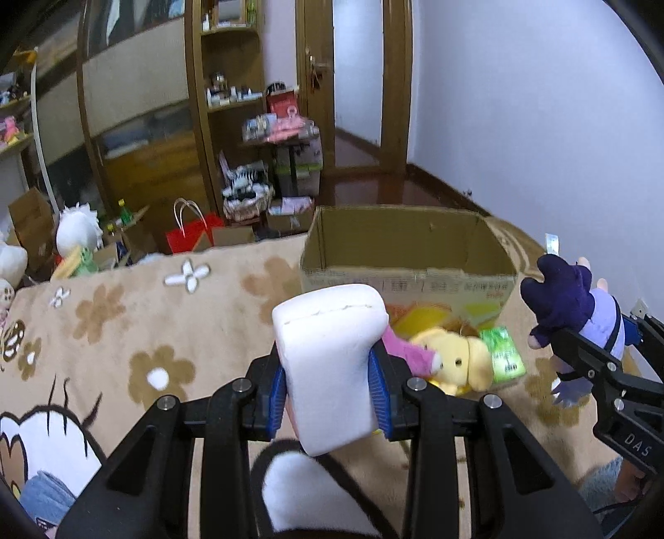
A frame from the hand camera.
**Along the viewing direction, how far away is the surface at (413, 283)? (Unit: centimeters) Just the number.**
23.8

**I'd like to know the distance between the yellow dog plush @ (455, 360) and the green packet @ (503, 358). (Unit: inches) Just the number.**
3.3

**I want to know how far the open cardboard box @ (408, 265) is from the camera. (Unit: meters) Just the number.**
0.399

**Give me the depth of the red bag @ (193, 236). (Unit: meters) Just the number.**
0.819

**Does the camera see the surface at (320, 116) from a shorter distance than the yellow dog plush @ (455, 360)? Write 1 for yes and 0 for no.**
0

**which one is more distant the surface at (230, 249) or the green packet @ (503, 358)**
surface at (230, 249)

